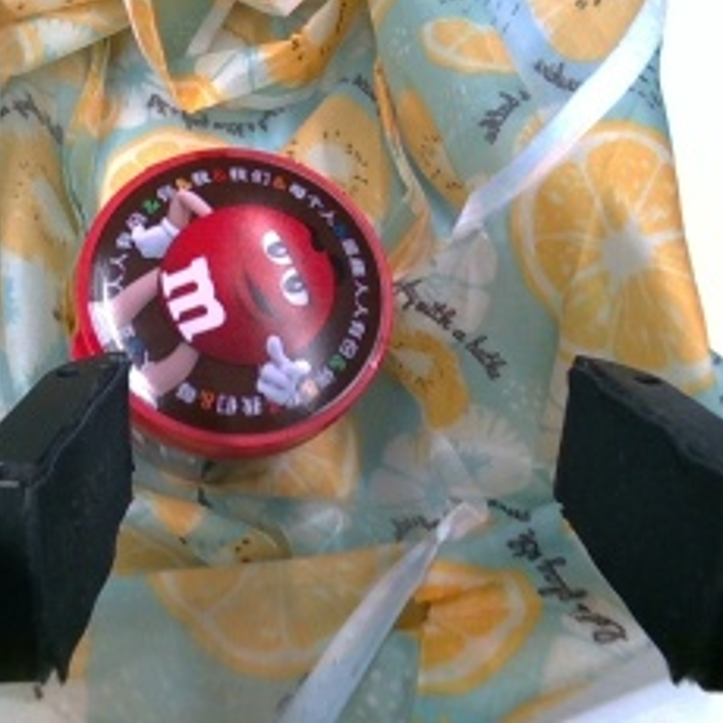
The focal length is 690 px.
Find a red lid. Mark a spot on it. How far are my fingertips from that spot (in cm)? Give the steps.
Where the fingertips would meet: pixel (332, 385), depth ≈ 11.2 cm
Red lid: pixel (231, 278), depth ≈ 13.5 cm
Forward = object depth − fingertip depth = 13.5 − 11.2 = 2.3 cm
Right of the fingertips ≈ -1.8 cm
Down from the fingertips ≈ -2.0 cm
Straight-line distance = √(forward² + right² + down²) = √(2.3² + (-1.8)² + (-2.0)²) = 3.5 cm
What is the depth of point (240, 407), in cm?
13.1
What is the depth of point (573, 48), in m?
0.179
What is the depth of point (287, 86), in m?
0.220
